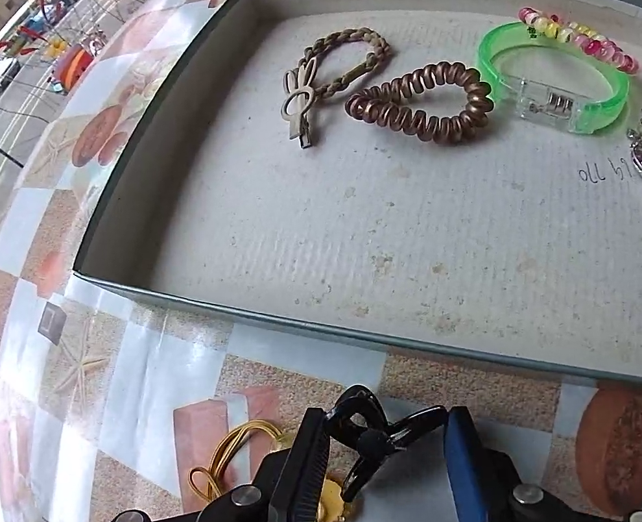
<question>Depth of pixel (476,369) from the viewer? Tell me briefly.</question>
<answer>Looks like 0.124 m.</answer>
<question>Quick one: how much further out is pixel (85,199) than pixel (492,471)? Tell me briefly.</question>
<answer>0.153 m more distance.</answer>
<question>Roughly how far is pixel (70,138) from pixel (85,199) in the actual scene? Tell me briefly.</question>
<answer>Best guess: 0.083 m.</answer>
<question>pixel (70,138) or pixel (304,121) nearer to camera
Tell me briefly.</question>
<answer>Should be pixel (304,121).</answer>
<question>Compute the depth of pixel (416,2) in camera coordinates. Tell me briefly.</question>
<answer>0.204 m, roughly.</answer>
<question>Measure pixel (416,2) to pixel (492,471), straight line. Answer in a sentence.</question>
<answer>It's about 0.246 m.</answer>
<question>How far off is pixel (320,204) from whoever took this picture? Answer in a sentence.</question>
<answer>That's 0.166 m.</answer>
<question>how far pixel (320,204) from pixel (476,369)
Answer in a sentence.</question>
<answer>I'd say 0.090 m.</answer>
